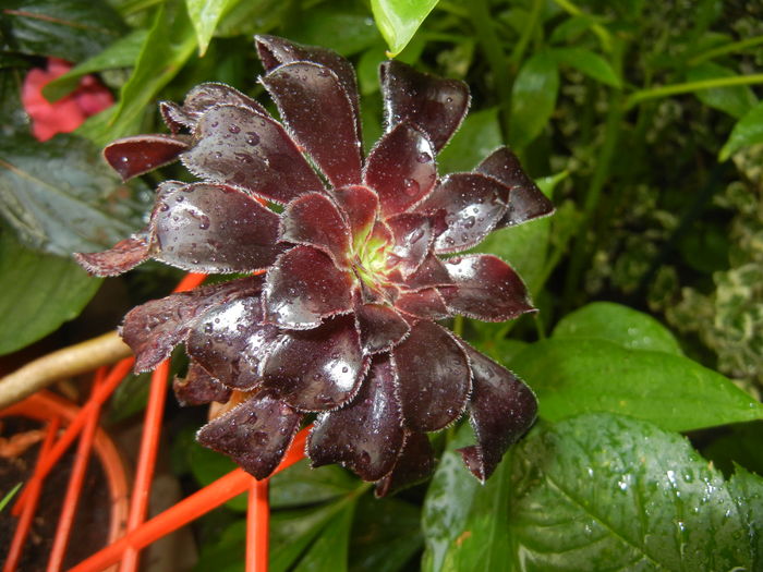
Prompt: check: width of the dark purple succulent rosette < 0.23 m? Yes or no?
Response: Yes

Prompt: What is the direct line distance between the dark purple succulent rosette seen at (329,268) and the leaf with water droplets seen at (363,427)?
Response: 0.047 m

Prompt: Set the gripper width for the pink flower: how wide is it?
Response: 0.036 m

